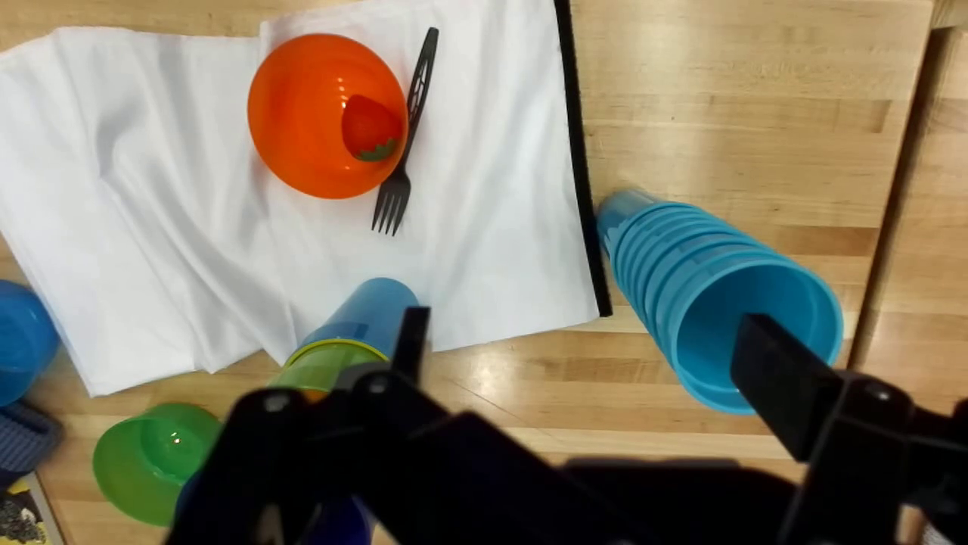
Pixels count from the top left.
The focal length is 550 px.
1. Say someone nudges the green bowl located at (153, 449) straight toward the middle of the picture. Would it slide left or right?
Right.
2. Someone facing the camera is told to glance toward the white cloth located at (190, 263). With 12 o'clock straight ahead, should they glance nearer 9 o'clock or 3 o'clock?
3 o'clock.
